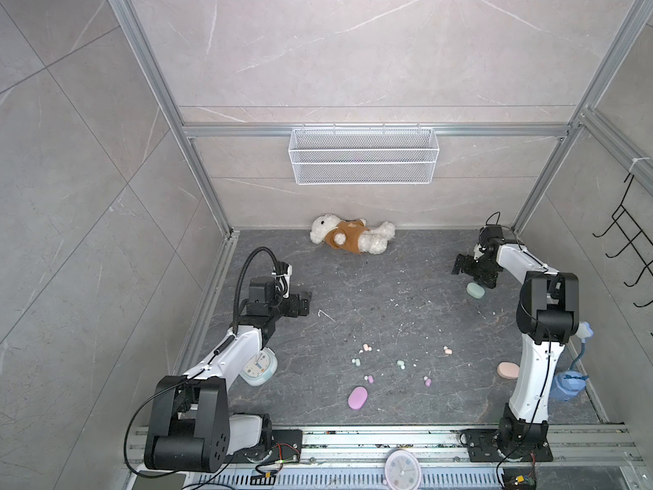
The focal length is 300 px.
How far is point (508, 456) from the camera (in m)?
0.711
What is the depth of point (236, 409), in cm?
81.3
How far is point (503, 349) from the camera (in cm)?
91.6
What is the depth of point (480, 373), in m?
0.872
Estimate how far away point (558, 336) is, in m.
0.598
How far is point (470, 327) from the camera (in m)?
0.965
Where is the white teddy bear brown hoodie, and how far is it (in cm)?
(353, 234), 109.2 cm
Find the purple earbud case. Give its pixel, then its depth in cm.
(358, 396), 80.8 cm
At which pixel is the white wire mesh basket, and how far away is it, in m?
(364, 159), 0.959 m
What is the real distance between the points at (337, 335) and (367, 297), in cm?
16.9
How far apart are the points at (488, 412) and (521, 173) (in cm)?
79.4
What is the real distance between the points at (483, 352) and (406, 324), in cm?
23.9
